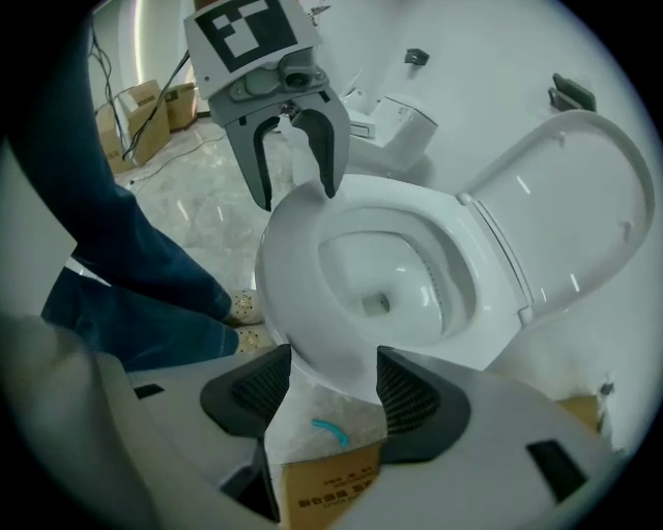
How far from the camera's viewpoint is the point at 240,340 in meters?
0.42

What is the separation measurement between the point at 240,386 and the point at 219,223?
2.506ft

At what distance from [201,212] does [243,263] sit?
0.38m

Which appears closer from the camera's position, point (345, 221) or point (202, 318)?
point (345, 221)

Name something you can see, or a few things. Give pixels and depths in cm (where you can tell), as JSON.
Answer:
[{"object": "white rounded lid", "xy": [580, 202]}, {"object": "white ceramic toilet bowl", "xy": [385, 272], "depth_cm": 41.5}]

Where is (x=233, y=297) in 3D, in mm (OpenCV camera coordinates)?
(-320, 99, 450)

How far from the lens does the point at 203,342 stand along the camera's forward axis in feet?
0.91

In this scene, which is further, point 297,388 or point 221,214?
point 221,214

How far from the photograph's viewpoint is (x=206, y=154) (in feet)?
2.70

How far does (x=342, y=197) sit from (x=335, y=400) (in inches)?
23.75

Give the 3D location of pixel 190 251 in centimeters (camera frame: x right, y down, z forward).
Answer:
(-58.1, -6.6, 50.2)

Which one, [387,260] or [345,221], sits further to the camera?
[387,260]

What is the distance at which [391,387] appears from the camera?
70 millimetres

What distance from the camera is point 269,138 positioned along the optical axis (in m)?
1.08

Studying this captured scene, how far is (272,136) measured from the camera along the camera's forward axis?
3.615 ft

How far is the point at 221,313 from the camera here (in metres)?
0.39

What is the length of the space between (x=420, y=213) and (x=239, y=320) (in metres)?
0.58

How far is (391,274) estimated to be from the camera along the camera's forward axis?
1.382 ft
